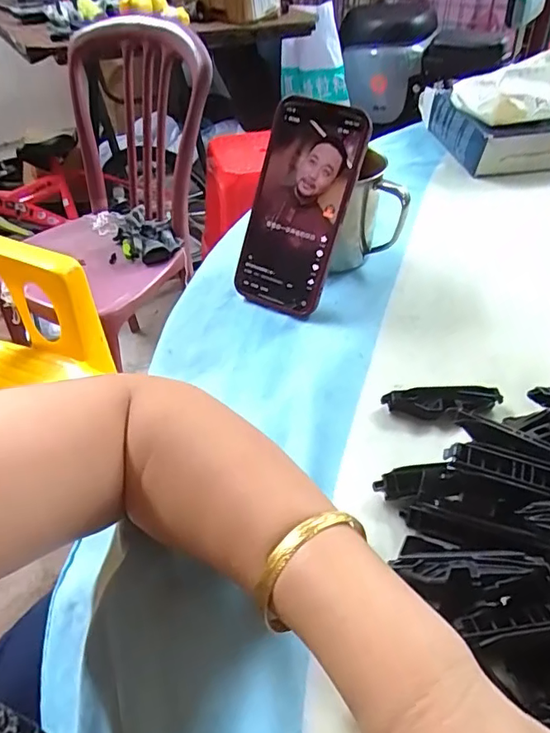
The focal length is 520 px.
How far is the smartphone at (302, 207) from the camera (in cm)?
41.8
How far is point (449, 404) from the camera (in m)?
0.350
